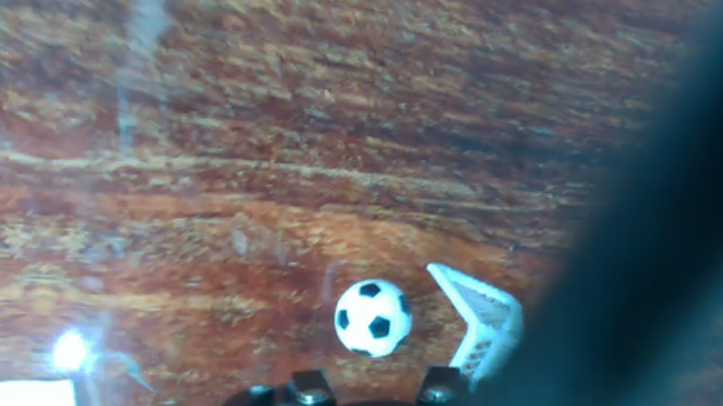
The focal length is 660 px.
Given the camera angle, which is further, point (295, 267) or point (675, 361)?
point (675, 361)

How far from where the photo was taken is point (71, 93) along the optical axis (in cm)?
26.9

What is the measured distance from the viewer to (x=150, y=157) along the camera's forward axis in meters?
0.284

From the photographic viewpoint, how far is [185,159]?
0.942 ft

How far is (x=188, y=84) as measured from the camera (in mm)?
278

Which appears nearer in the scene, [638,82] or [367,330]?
[367,330]

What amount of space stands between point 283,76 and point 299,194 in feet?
0.176

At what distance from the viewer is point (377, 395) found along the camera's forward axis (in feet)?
1.147

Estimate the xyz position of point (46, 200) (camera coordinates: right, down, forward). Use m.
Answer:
(-0.130, -0.001, 0.280)

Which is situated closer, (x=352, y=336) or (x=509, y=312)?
(x=352, y=336)

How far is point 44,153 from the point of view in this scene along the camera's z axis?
274mm

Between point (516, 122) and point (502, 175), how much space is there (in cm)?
2.7

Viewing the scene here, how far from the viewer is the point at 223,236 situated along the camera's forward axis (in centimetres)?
30.2

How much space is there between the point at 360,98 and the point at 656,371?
24.6 cm

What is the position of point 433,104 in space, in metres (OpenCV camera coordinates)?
(0.033, -0.045, 0.304)

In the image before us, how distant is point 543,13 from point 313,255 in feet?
0.510

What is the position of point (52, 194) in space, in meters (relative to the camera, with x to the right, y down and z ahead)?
(-0.127, -0.004, 0.280)

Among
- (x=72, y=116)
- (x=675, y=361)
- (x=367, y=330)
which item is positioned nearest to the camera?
(x=72, y=116)

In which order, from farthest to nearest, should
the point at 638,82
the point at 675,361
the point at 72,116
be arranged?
1. the point at 675,361
2. the point at 638,82
3. the point at 72,116

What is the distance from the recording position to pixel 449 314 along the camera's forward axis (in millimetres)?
344

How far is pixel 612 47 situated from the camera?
0.315 m

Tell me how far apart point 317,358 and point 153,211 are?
10.9cm

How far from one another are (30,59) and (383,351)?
189 millimetres
